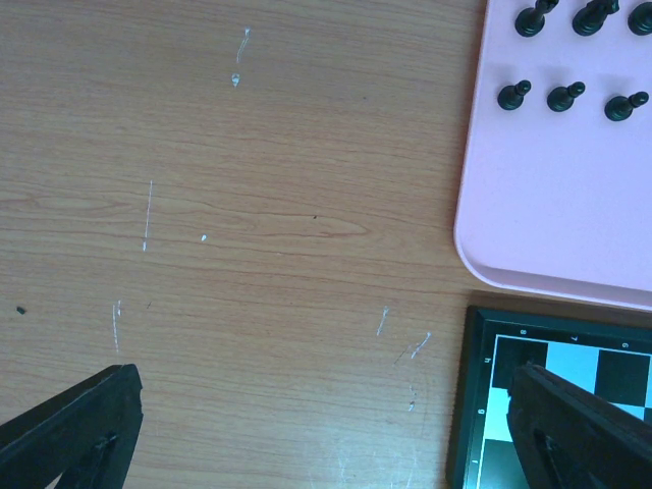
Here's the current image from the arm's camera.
(1) Which is the more faraway one, the spot at pixel (255, 405) or the spot at pixel (107, 427)?
Solution: the spot at pixel (255, 405)
(2) Which is the more faraway one, the spot at pixel (373, 82) or the spot at pixel (566, 426)?
Solution: the spot at pixel (373, 82)
(3) How far back from the lens is the spot at pixel (183, 195)?
Solution: about 262 mm
(4) From the pink tray at (550, 204), how far is the spot at pixel (183, 195)?
Solution: about 240 mm
(5) Roughly how far is the spot at pixel (121, 277) from the spot at pixel (566, 426) in the actual scene?
Solution: about 260 mm
